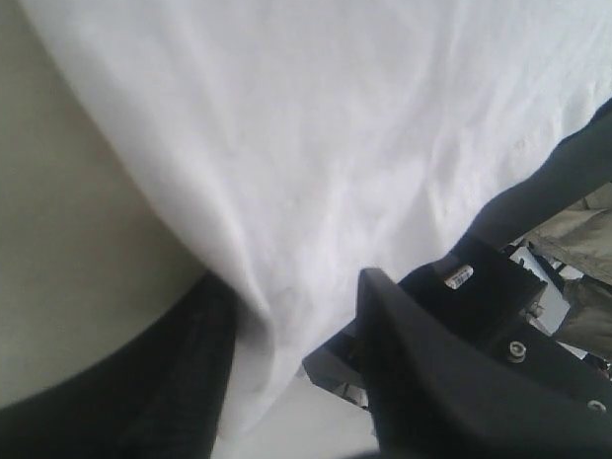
What distance separates the shirt at pixel x=332, y=121 from the camera in centimetres? Answer in JSON. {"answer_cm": 12.4}
What distance separates point x=215, y=57 from the camera in centimetres? Answer in JSON. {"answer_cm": 9.2}
What distance separates point x=248, y=165 from the camera in centimetres? Answer in JSON. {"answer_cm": 11.3}
What distance separates point x=192, y=211 from the camera in centimetres? Answer in JSON. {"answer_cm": 10.6}
What distance separates point x=319, y=29 from the camera in centimetres? Answer in JSON. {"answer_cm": 10.4}
